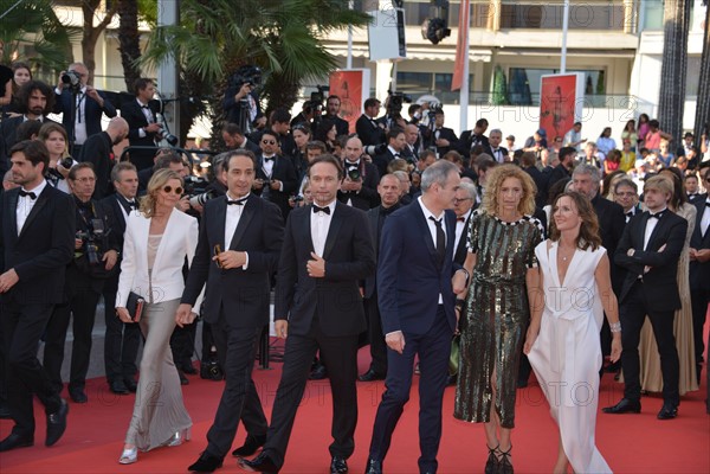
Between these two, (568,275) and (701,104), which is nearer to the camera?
(568,275)

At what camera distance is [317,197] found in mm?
6281

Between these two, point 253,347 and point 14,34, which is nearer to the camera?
point 253,347

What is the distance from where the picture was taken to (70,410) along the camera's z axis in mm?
7848

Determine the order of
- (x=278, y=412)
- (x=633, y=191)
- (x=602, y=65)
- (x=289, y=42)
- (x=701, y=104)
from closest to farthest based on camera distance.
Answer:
1. (x=278, y=412)
2. (x=633, y=191)
3. (x=289, y=42)
4. (x=701, y=104)
5. (x=602, y=65)

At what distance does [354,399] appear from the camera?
21.0ft

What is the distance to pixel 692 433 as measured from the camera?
25.7 ft

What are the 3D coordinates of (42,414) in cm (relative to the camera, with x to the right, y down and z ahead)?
(-229, 130, 773)

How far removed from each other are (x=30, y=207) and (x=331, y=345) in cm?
218

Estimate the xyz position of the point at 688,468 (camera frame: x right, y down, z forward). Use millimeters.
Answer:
(2181, 1515, 6914)

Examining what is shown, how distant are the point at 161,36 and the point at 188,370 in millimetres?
4801

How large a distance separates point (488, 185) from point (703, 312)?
12.1 feet

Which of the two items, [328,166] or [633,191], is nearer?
[328,166]

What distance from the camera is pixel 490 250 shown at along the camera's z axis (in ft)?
21.3

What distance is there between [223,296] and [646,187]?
376 cm

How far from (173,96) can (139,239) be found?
22.0 ft

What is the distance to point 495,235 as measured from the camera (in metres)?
6.50

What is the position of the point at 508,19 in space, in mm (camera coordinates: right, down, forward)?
(5506, -7802, 37938)

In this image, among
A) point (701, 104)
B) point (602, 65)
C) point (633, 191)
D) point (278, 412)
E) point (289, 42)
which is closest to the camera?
point (278, 412)

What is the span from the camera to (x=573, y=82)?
20.0 m

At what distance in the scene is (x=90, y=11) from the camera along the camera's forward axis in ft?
53.5

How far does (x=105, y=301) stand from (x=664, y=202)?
4512 millimetres

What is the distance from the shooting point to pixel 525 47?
125ft
